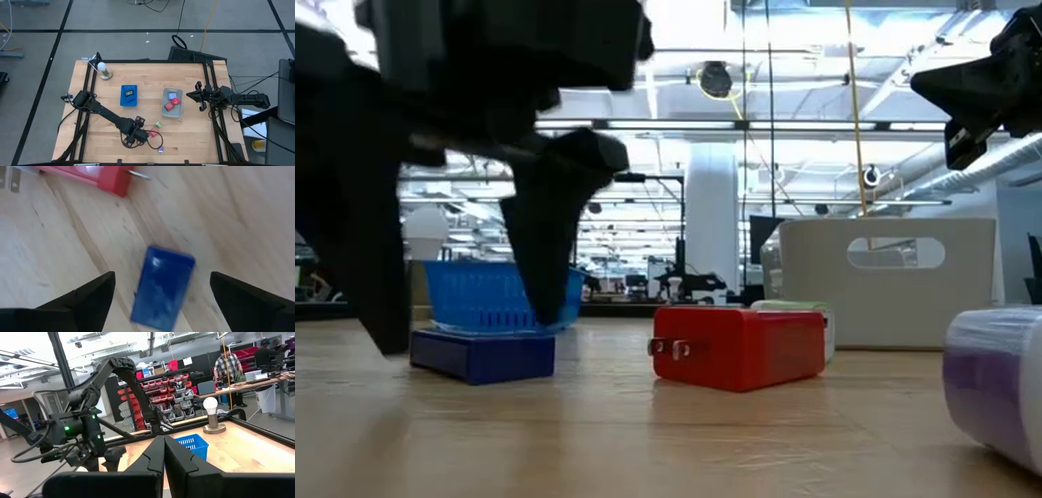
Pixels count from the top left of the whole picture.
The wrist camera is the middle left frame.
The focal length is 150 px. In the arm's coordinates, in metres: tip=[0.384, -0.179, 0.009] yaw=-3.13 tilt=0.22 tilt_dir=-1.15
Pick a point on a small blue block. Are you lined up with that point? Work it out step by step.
Small blue block: pixel (162, 288)
Spot straight below the gripper: (162, 276)
Error right in the image ≈ 0.000 m
Error up in the image ≈ -0.010 m
Image right, in the arm's axes = (cos(yaw), sin(yaw)) = (cos(-3.13), sin(-3.13)) = (-1.000, -0.012)
Image up, in the arm's axes = (-sin(yaw), cos(yaw)) = (0.012, -1.000)
Move = error right * image right + error up * image up = 0.000 * (-1.000, -0.012) + (-0.010) * (0.012, -1.000) = (0.000, 0.010) m
New position = tip + move = (0.384, -0.179) + (0.000, 0.010) = (0.384, -0.169) m
Distance to move = sqrt(0.000^2 + 0.010^2) = 0.010 m
Lined up (within 0.02 m)? 0.010 < 0.02, so yes
